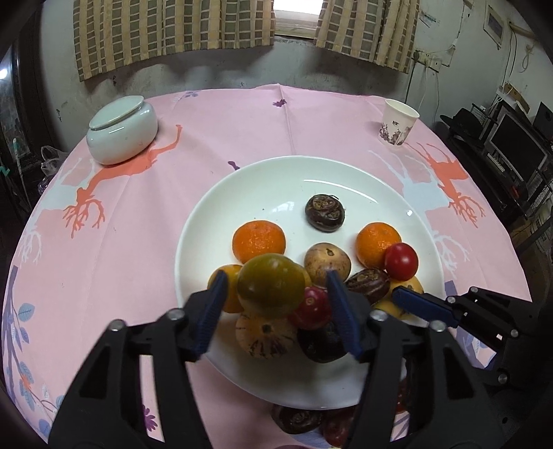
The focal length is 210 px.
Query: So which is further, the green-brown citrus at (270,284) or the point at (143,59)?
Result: The point at (143,59).
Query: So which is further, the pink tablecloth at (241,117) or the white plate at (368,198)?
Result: The pink tablecloth.
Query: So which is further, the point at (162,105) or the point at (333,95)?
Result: The point at (333,95).
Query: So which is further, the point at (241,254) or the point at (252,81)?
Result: The point at (252,81).
